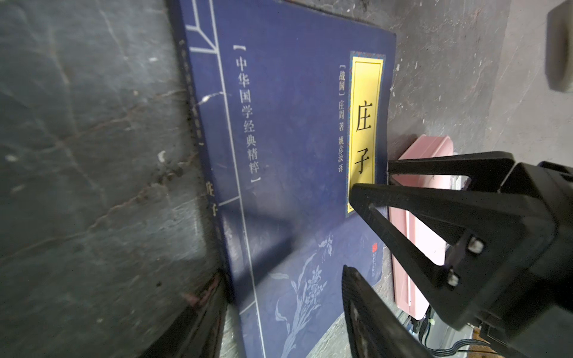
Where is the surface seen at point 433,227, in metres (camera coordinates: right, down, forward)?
(0.089, 0.032, 0.121)

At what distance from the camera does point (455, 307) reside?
0.095 meters

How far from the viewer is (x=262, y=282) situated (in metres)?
0.094

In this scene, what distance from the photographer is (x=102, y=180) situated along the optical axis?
0.205 feet

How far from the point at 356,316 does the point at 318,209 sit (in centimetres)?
4.9

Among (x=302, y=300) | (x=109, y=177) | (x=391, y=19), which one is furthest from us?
(x=391, y=19)

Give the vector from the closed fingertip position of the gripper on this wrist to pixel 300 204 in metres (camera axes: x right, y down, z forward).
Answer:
(0.008, -0.035, 0.008)

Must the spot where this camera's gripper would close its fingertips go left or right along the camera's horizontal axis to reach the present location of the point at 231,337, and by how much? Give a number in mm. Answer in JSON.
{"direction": "left", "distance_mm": 27}

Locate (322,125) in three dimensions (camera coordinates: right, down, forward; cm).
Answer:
(1.9, -2.2, 10.3)

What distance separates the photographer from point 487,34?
0.341m

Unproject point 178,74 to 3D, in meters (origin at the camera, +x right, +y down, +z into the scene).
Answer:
(-0.038, -0.032, 0.071)

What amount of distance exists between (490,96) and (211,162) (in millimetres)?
625

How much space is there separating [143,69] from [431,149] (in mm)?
216

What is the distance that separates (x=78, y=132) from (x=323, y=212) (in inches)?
4.12

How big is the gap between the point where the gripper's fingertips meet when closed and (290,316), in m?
0.031

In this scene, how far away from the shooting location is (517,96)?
18.10 inches

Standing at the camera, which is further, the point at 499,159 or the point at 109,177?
the point at 499,159

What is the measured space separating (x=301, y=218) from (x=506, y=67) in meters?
0.669

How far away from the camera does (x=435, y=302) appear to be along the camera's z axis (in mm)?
102

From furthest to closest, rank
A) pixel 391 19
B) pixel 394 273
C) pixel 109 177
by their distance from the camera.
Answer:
pixel 394 273, pixel 391 19, pixel 109 177

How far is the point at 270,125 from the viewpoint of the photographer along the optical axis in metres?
0.083

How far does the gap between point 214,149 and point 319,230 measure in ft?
0.242

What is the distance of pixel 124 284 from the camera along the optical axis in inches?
2.76

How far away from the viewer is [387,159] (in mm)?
164

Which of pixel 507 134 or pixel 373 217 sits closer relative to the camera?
pixel 373 217

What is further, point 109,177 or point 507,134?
point 507,134

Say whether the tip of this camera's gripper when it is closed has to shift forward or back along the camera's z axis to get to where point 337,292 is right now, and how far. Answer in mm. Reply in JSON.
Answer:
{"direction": "forward", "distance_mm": 47}
